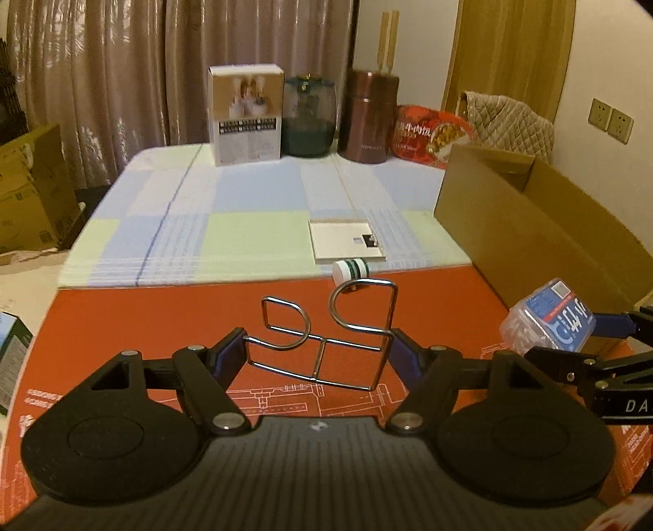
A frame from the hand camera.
Operator: Please report the distance between the lens and the spot at (268, 102).
Robot: About 497 millimetres
Operator: Which of these two is further from the camera: the spot at (282, 393), the spot at (121, 83)?
Robot: The spot at (121, 83)
Operator: I want to know how far the spot at (260, 273) is from the camera.
Robot: About 343 millimetres
Operator: How much farther off is the spot at (527, 75) than the spot at (497, 157)?
Robot: About 211 millimetres
